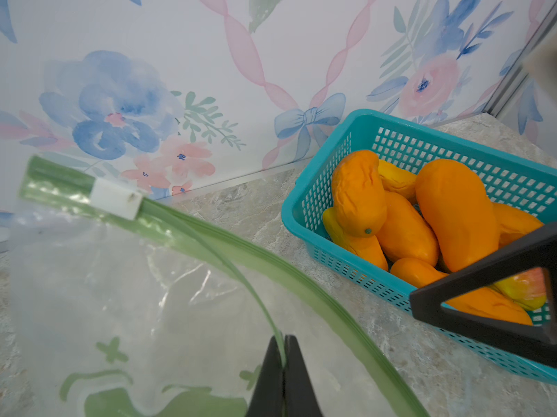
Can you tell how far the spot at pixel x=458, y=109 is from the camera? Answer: around 56.6 centimetres
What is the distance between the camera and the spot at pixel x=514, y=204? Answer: around 33.8 centimetres
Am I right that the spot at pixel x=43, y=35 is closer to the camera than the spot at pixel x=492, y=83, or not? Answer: yes
